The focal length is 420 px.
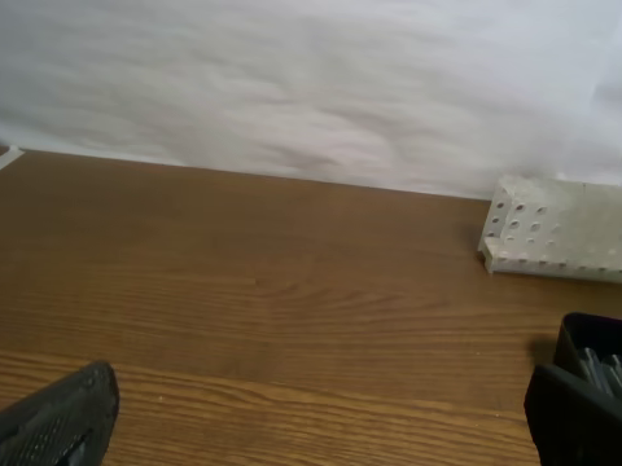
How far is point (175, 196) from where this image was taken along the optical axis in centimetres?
57.1

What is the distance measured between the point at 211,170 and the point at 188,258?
0.247 meters

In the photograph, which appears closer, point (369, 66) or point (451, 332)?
point (451, 332)

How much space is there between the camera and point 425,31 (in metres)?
0.526

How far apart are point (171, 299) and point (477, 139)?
0.454 meters

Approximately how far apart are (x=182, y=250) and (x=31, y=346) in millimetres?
166

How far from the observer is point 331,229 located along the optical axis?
51.7cm

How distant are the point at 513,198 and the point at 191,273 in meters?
0.339

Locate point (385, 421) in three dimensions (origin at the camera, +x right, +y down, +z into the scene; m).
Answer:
(0.052, 0.131, 0.289)

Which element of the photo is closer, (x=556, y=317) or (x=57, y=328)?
(x=57, y=328)

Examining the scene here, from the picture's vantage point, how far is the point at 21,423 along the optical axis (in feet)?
0.233

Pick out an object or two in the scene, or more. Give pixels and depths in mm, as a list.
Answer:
- white backdrop (302,79): 575 mm

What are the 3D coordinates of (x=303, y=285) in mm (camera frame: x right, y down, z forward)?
(-7, 52, 418)

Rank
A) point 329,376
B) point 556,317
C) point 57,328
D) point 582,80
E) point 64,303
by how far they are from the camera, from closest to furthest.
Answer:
point 329,376 < point 57,328 < point 64,303 < point 556,317 < point 582,80

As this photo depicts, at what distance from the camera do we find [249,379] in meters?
0.314

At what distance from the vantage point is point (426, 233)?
52.6 centimetres

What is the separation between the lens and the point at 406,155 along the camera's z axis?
0.608m

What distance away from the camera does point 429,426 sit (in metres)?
0.287
